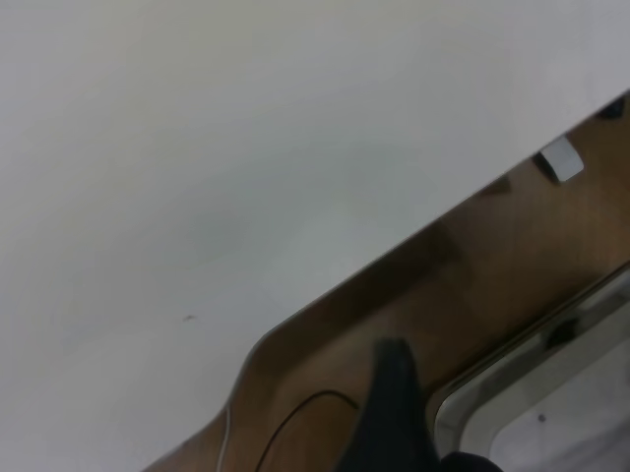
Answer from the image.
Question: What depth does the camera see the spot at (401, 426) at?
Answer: Roughly 9.2 cm from the viewpoint.

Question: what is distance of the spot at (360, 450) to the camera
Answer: It's 8.5 cm away.

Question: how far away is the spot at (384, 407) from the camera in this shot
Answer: It's roughly 9.7 cm from the lens.

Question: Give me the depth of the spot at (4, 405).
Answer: Estimated at 35.2 cm.

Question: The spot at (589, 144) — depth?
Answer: About 48.0 cm.

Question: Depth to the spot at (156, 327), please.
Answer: The depth is 36.7 cm.

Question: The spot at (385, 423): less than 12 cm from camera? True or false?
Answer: true

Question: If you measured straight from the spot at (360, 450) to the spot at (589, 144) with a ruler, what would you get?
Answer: Roughly 45.8 cm in a straight line.

